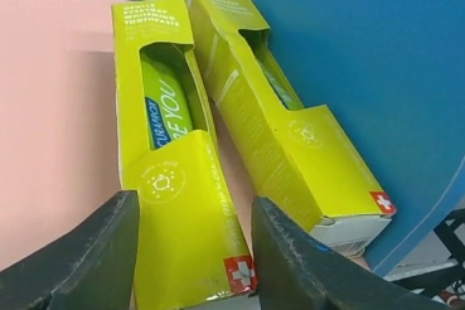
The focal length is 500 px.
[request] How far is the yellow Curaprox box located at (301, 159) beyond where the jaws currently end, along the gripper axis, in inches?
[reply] about 1.5 inches
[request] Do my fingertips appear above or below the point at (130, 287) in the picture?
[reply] above
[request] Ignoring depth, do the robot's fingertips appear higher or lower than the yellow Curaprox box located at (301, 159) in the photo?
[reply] lower
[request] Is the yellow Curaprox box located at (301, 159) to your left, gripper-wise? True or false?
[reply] false
